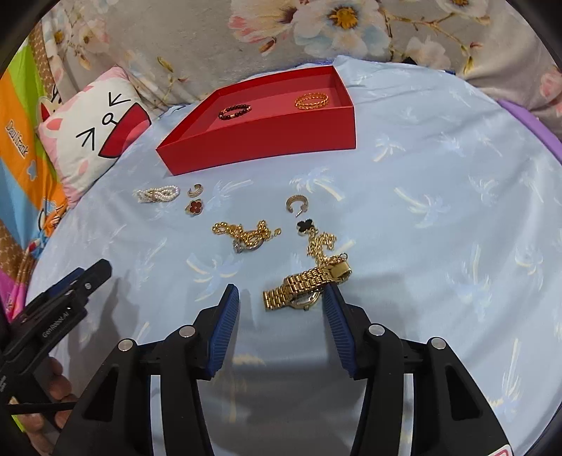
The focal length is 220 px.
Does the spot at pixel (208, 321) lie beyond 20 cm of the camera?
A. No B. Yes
A

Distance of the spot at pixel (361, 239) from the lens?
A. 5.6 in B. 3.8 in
A

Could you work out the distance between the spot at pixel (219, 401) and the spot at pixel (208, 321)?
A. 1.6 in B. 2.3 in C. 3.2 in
B

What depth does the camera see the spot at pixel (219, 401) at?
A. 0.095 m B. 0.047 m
A

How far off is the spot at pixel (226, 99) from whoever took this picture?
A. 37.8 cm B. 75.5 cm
A

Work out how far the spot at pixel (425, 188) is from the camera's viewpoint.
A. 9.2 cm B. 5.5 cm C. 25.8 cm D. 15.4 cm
D

